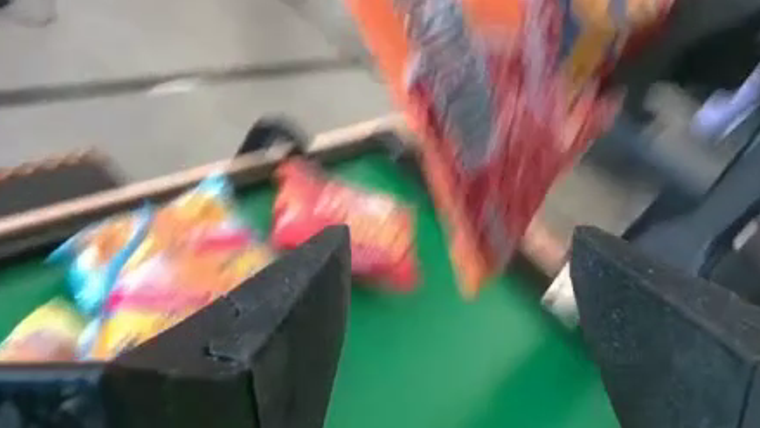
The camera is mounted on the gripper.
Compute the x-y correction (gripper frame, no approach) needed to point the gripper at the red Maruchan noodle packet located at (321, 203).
It's 9.8 centimeters to the left and 17.5 centimeters down.

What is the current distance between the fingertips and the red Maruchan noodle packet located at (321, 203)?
About 43.9 centimeters straight-line.

